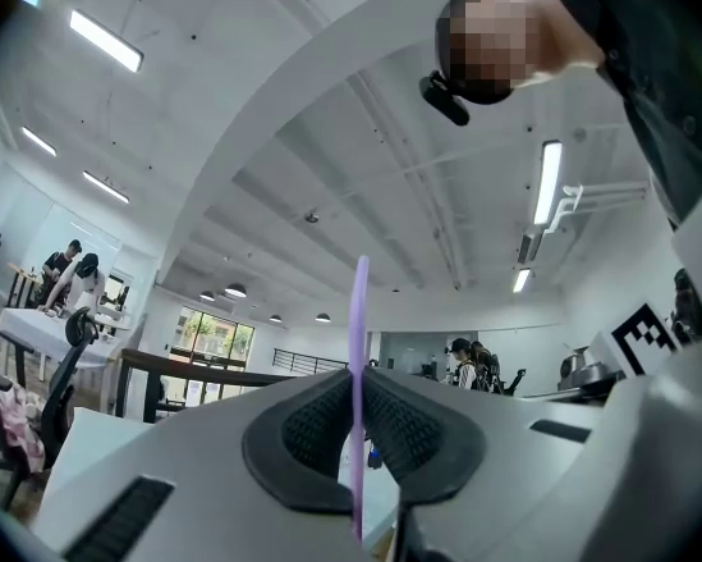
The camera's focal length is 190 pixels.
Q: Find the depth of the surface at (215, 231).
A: I'd estimate 4.24 meters.
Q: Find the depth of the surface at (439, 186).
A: I'd estimate 2.28 meters.
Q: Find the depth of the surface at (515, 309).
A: I'd estimate 4.30 meters.
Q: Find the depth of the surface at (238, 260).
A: I'd estimate 5.25 meters.
